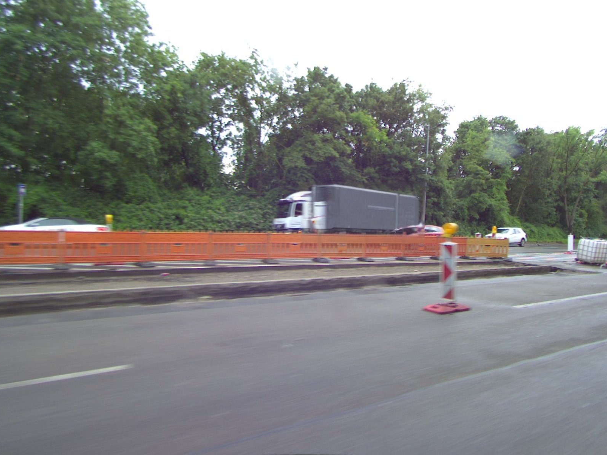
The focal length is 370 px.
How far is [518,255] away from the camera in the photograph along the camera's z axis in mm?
19733

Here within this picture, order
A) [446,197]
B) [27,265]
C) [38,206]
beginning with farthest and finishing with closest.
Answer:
[446,197]
[38,206]
[27,265]

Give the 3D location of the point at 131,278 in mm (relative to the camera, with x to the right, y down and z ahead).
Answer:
(-4782, 1364, 10439)

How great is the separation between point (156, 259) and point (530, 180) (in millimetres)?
49540

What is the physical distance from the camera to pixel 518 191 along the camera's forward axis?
1884 inches

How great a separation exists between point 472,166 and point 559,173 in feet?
60.9

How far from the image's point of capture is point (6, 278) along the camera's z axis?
31.1 feet

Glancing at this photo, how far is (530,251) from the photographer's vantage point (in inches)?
925

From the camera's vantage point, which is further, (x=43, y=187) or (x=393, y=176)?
(x=393, y=176)

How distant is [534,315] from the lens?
6657mm

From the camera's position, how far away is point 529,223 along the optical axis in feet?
149

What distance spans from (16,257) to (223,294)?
6.47 metres

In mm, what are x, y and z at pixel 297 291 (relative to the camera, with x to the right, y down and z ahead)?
(-143, 1539, 9339)

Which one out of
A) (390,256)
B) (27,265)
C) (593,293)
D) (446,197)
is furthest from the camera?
(446,197)

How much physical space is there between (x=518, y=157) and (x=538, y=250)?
24740 mm

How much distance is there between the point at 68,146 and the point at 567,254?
30.2 meters

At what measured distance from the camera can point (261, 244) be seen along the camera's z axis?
1397cm

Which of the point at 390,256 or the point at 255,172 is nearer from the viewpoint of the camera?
the point at 390,256

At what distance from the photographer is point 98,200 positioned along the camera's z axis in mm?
23821

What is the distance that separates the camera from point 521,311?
6886 millimetres

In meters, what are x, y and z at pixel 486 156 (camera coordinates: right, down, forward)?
(21.00, -7.90, 42.79)

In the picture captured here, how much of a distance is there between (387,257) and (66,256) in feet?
39.3
